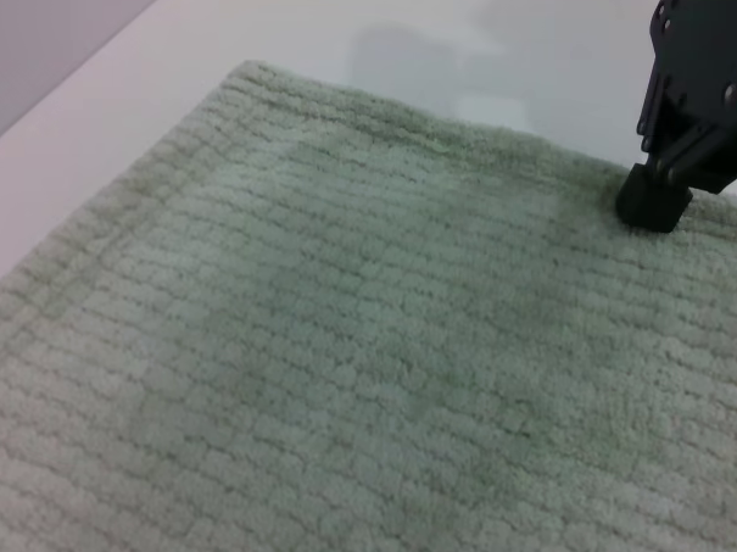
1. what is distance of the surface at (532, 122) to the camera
Roughly 32.1 centimeters.
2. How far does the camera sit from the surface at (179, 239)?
Roughly 27.9 centimeters.
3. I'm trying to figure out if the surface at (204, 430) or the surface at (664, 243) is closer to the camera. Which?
The surface at (204, 430).
